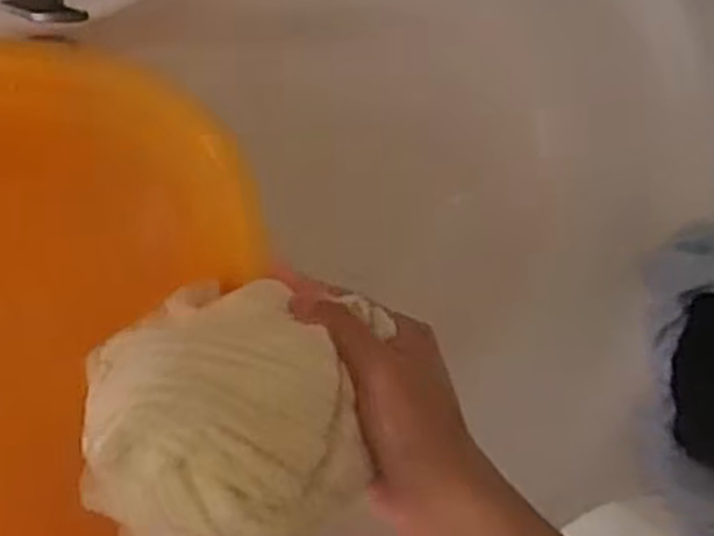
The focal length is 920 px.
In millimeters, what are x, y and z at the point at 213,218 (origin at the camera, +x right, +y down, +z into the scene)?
(-77, -27, 485)

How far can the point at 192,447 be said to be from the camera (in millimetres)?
346

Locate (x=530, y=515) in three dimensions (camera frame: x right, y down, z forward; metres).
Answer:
(0.068, 0.099, 0.400)

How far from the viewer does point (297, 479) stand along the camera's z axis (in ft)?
1.22

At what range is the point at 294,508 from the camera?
373 millimetres

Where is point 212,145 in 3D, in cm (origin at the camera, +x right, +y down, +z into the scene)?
(-7.6, -6.4, 47.6)

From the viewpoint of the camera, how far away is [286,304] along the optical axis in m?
0.42

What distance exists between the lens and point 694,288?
0.53 meters

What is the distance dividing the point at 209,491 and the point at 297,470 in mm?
37

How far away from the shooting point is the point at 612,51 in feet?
1.93

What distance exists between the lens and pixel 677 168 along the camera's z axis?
1.965 ft

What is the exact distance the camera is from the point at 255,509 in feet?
1.18

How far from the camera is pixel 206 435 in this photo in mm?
347
